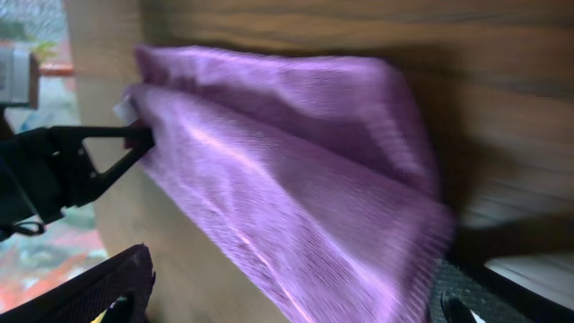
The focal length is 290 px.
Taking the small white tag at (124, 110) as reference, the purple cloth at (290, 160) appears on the right side in the photo.
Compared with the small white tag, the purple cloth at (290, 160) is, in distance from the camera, closer.
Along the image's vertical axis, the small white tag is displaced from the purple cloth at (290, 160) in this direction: up.
